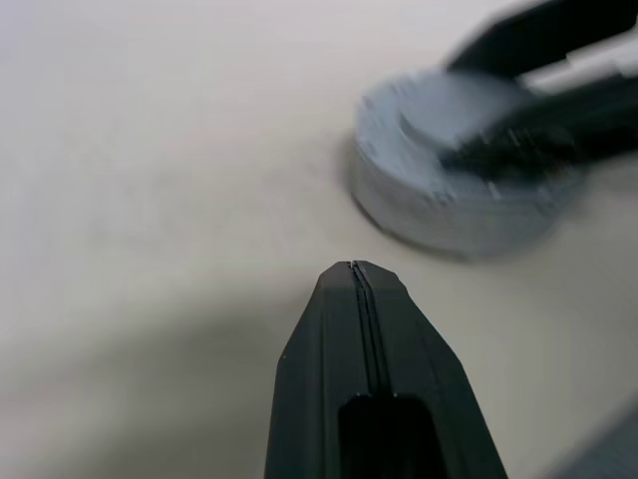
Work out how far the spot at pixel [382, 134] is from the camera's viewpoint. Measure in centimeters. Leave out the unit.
15.6
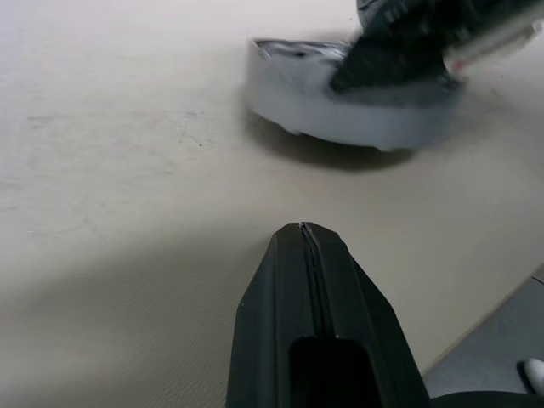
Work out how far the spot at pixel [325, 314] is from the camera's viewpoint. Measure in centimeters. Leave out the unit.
6.1
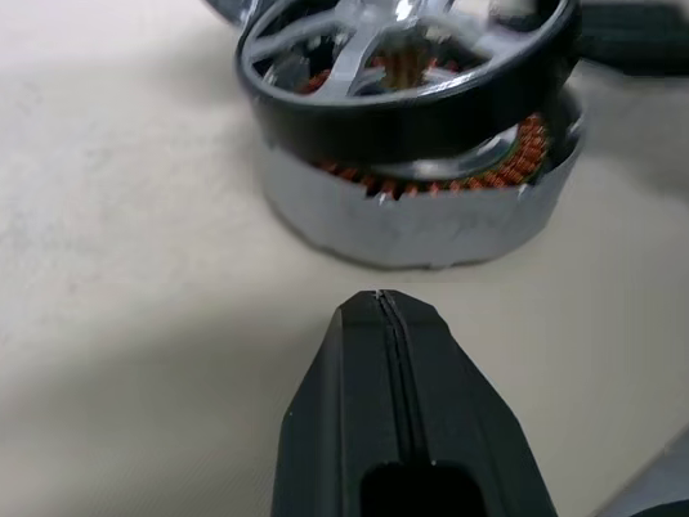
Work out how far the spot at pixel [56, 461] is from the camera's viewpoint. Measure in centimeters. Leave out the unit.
10.6
